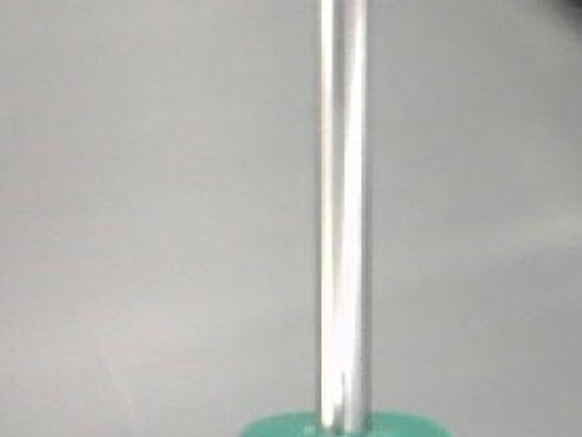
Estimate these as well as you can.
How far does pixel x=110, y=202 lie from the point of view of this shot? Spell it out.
One hundred eighty-five centimetres.
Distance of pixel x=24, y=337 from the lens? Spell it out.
One hundred sixty-one centimetres.
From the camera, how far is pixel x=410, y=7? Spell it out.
Two hundred forty centimetres.
